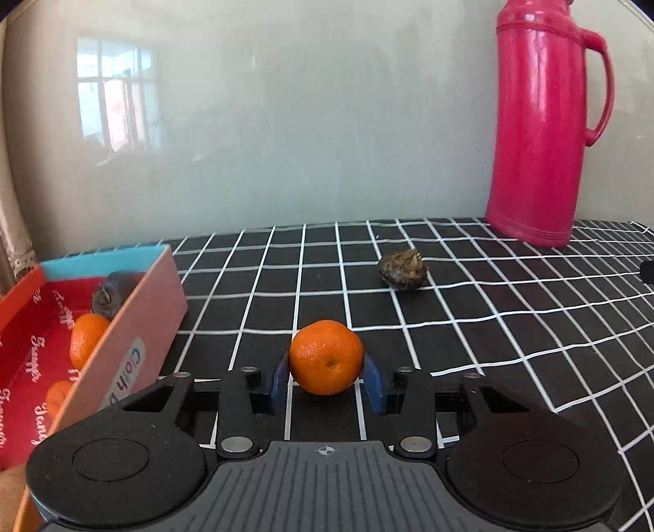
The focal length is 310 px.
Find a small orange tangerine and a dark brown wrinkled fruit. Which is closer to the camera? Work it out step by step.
Small orange tangerine: pixel (326, 357), depth ~ 14.1 cm
Dark brown wrinkled fruit: pixel (404, 270), depth ~ 24.2 cm
Comparison: 14.1 < 24.2
Closer to the camera: small orange tangerine
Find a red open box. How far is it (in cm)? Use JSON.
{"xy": [135, 327], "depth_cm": 15.3}
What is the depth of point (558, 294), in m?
0.234
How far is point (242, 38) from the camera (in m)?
0.288
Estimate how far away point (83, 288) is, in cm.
22.1
